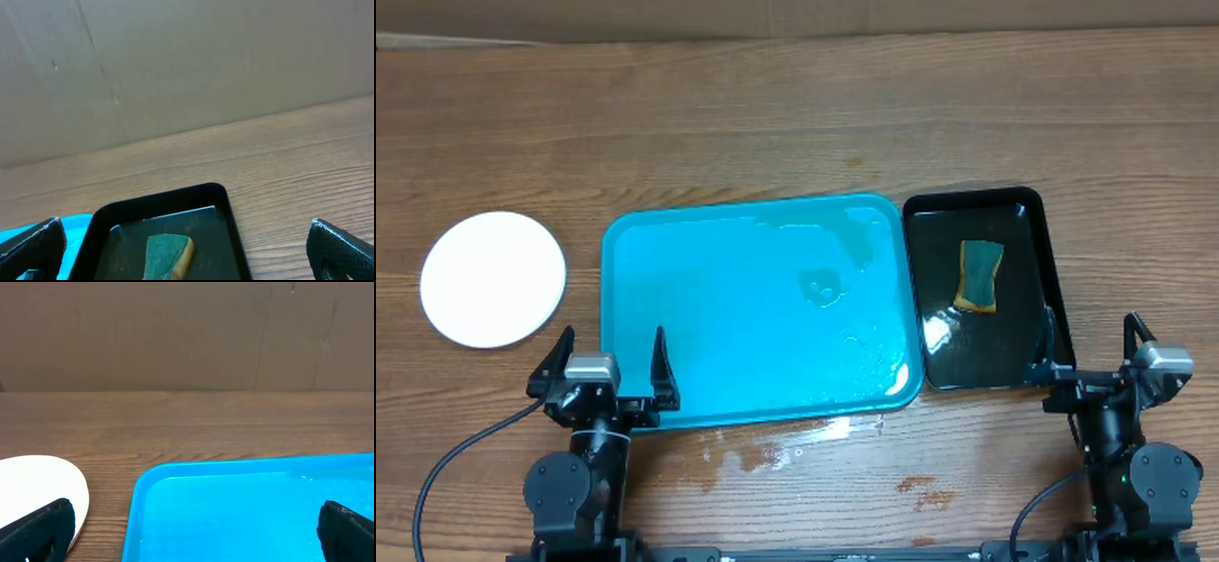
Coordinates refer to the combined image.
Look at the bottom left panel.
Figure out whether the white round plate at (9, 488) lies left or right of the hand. Left
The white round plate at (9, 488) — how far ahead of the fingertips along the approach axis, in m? 0.175 m
